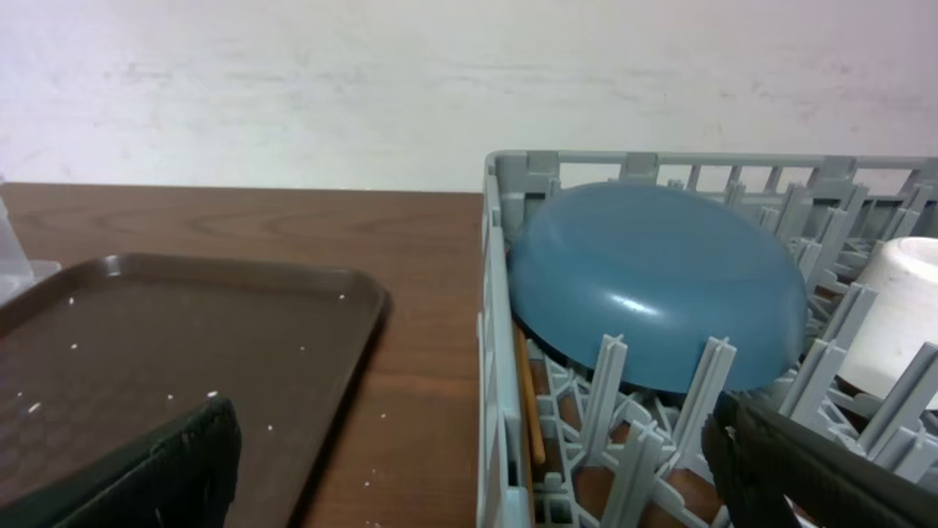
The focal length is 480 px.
Pick whichever of the light-blue bowl near <642, 264> and the white cup near <900, 324> is closer to the fingertips.
Answer:
The light-blue bowl.
What's the remaining forward stroke to the brown tray near <148, 332>, in cm? A rough figure will do.
Answer:
24 cm.
how far left-right is the brown tray near <148, 332> relative to the hand
Report lengths in cm. A rough figure will do.
Answer:
Left by 25 cm.
